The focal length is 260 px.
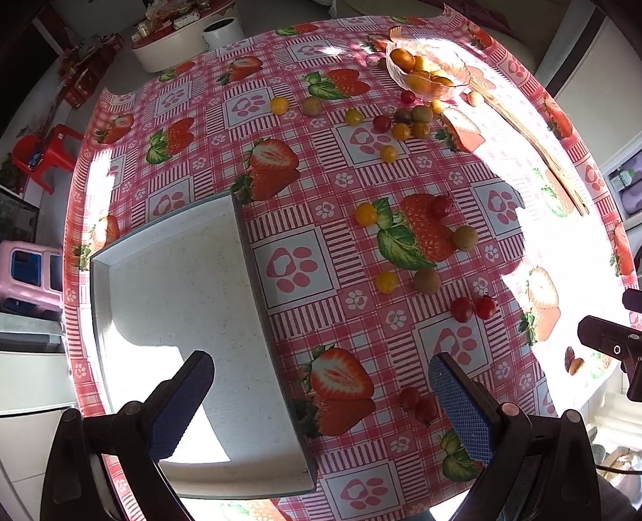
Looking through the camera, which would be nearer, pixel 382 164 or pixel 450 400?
pixel 450 400

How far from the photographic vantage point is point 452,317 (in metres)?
0.218

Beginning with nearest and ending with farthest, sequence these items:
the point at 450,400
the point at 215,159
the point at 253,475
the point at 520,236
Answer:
the point at 450,400
the point at 253,475
the point at 520,236
the point at 215,159

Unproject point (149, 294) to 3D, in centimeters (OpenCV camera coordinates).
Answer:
(-18.9, 3.4, 23.8)

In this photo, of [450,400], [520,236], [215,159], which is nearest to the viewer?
[450,400]

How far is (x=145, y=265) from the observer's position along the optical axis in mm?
247

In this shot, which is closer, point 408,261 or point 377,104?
point 408,261

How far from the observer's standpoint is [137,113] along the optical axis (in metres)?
0.334

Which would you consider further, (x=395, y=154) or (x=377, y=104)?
(x=377, y=104)

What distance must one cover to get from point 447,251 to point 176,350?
0.949 ft

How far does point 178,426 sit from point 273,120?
0.324m

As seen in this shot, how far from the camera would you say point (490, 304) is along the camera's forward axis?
20.2 centimetres

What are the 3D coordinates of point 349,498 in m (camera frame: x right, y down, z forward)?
(0.029, 0.235, 0.175)

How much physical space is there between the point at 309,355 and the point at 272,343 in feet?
0.121

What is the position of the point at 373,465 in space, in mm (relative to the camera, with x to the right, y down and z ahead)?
(50, 193, 185)

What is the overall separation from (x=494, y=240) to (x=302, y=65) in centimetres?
36.7

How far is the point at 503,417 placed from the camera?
55mm

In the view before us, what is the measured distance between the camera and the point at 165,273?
0.797 feet

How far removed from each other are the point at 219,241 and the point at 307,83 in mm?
256

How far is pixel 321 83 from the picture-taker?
30.6 cm

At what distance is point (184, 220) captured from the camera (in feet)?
0.796

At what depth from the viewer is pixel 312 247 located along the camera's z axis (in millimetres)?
244

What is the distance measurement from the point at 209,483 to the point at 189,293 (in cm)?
21.0
